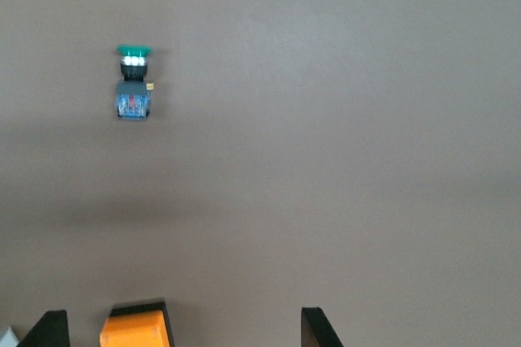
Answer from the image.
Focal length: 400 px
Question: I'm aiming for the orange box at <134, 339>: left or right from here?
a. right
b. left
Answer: b

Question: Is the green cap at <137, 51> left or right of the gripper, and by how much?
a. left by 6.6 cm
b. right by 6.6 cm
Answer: a

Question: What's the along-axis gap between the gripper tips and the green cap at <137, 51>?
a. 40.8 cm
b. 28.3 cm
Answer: b

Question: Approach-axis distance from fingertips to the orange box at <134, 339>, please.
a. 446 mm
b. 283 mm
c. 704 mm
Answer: b

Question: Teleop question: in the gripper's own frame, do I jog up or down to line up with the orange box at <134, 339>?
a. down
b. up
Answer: a

